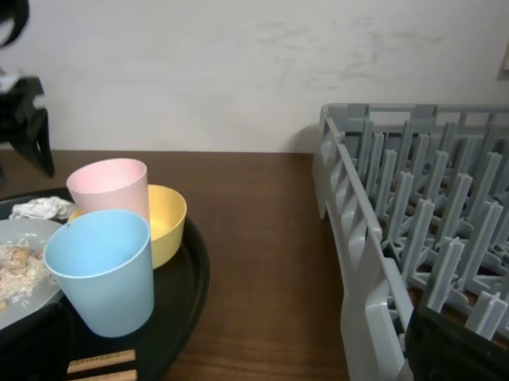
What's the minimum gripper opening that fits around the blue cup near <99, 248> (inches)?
roughly 2.6 inches

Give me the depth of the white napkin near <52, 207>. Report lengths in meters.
It's roughly 0.431 meters from the lens.

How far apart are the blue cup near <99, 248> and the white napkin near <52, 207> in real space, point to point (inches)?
6.7 inches

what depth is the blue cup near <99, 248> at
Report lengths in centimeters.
About 30.2 centimeters from the camera.

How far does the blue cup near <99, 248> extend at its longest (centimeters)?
I'd guess 10.0 centimeters.

